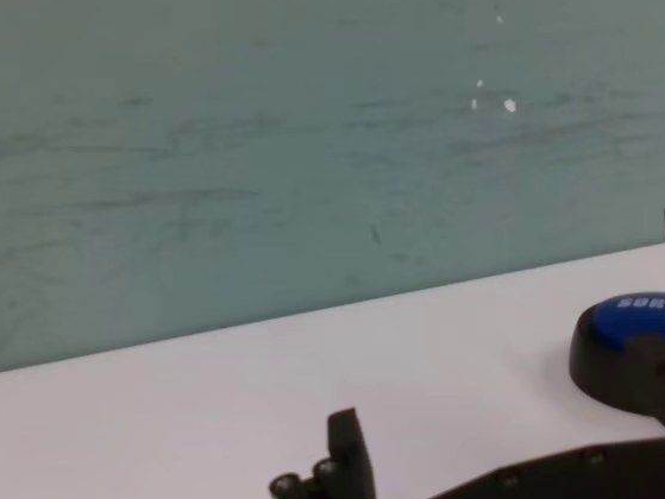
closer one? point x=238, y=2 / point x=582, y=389 Point x=582, y=389.
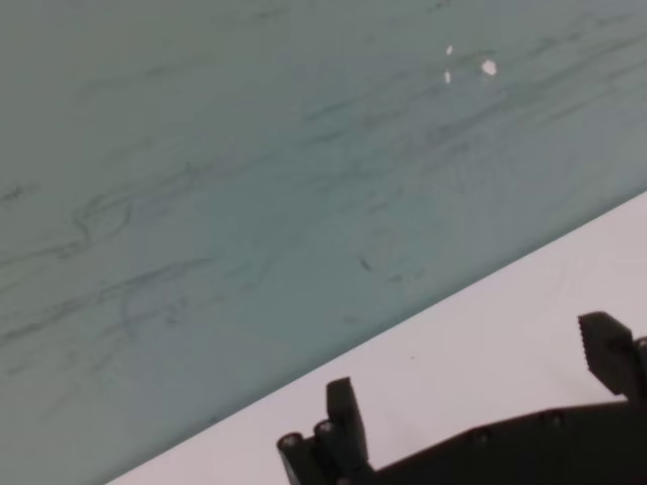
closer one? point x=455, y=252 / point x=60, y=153 Point x=60, y=153.
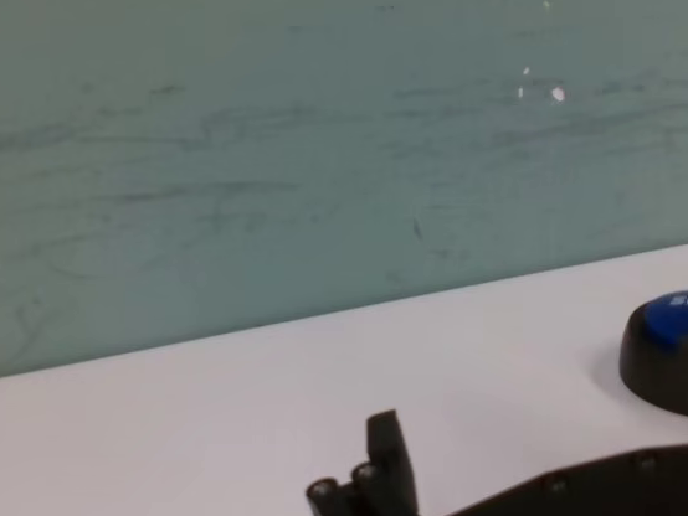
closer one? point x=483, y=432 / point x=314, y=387 Point x=483, y=432.
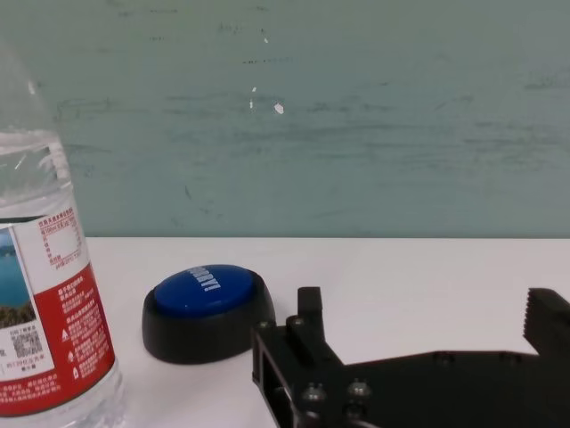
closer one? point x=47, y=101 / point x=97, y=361 Point x=97, y=361.
